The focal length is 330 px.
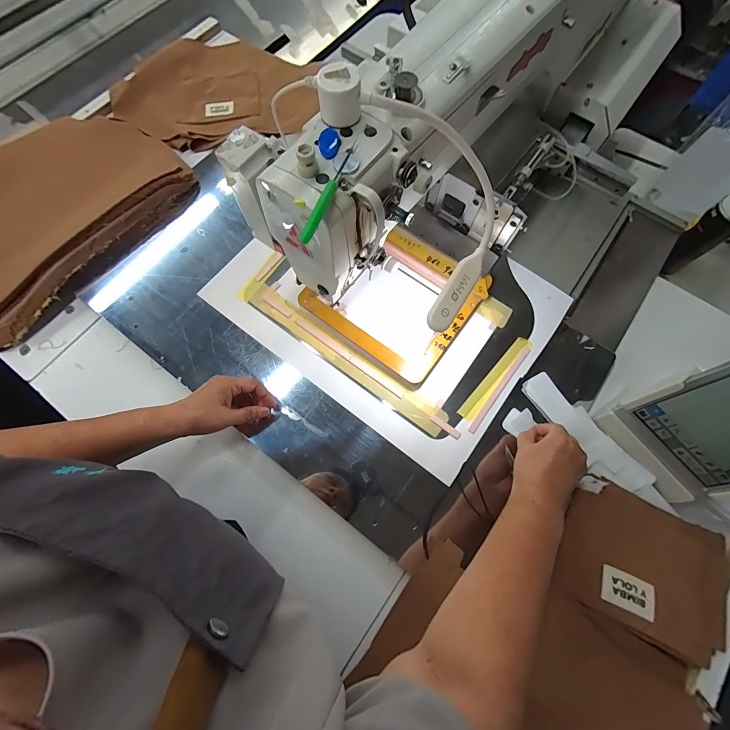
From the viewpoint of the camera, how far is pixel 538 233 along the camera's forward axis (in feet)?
1.959

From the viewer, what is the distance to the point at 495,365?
52.2cm

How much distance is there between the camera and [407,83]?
1.033 feet

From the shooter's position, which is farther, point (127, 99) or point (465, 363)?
point (127, 99)

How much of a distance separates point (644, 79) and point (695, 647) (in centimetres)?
89.9

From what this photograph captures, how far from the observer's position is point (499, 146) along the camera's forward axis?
0.551 meters

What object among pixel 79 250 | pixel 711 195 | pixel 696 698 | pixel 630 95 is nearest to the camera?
pixel 696 698

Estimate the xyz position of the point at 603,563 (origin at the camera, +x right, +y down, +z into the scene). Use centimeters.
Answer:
(32.0, 26.6, 44.3)

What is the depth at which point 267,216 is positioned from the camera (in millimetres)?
376

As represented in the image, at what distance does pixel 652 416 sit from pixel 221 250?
70.7 centimetres

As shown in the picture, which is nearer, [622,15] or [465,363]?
[465,363]

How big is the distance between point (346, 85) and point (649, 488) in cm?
62.2

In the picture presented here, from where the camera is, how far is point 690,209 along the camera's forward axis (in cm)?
69.1

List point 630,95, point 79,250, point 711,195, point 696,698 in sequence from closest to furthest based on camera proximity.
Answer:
point 696,698 → point 79,250 → point 630,95 → point 711,195

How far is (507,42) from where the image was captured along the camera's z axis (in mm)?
376

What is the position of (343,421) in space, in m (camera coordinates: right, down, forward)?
(-0.033, 0.085, 0.501)

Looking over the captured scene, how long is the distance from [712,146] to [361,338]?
76.9 centimetres

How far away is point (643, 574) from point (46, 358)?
92.5 cm

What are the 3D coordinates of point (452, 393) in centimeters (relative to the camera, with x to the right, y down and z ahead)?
(13.5, 4.4, 51.1)

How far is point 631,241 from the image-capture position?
0.611 m

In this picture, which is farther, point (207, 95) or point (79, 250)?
point (207, 95)

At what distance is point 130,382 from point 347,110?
0.542 metres

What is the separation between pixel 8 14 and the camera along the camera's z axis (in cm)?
69.4
